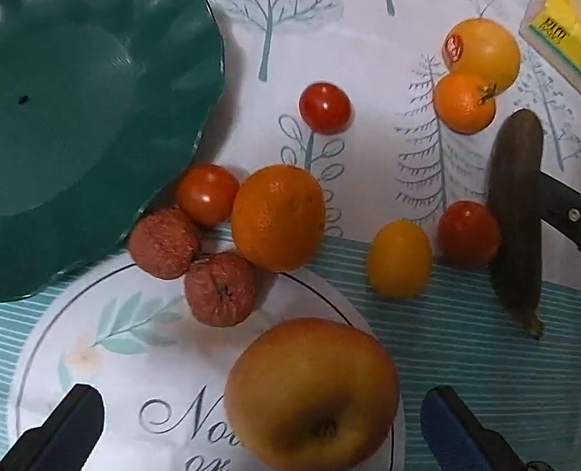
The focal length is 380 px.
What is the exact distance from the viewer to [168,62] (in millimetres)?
192

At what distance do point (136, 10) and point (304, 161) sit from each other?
0.488 ft

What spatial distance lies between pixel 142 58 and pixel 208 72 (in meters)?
0.053

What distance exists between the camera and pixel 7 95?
0.588 feet

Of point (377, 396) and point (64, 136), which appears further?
point (64, 136)

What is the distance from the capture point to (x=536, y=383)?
0.610ft

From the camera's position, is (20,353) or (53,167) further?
(53,167)

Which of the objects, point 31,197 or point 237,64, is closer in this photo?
point 31,197

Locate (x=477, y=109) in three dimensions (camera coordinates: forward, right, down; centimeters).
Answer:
(19.4, 10.9, -7.5)

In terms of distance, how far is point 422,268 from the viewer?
0.164 meters

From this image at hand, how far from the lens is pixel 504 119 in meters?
0.234

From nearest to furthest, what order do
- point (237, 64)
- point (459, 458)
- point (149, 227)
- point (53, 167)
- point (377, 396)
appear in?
point (459, 458)
point (377, 396)
point (149, 227)
point (53, 167)
point (237, 64)

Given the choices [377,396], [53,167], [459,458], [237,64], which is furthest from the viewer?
[237,64]

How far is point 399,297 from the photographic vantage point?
0.169m

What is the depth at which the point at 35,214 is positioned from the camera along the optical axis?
0.536 ft

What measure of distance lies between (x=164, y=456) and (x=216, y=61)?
7.73 inches

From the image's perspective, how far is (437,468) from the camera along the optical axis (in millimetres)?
165

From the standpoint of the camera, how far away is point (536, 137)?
0.200 meters

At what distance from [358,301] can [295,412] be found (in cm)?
8.0

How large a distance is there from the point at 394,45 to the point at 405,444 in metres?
0.248

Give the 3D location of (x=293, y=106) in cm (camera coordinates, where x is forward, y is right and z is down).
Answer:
(20.7, 0.3, -7.3)

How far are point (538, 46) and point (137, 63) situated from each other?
335 mm

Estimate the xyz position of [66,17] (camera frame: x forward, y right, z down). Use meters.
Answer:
(0.198, -0.148, -0.158)
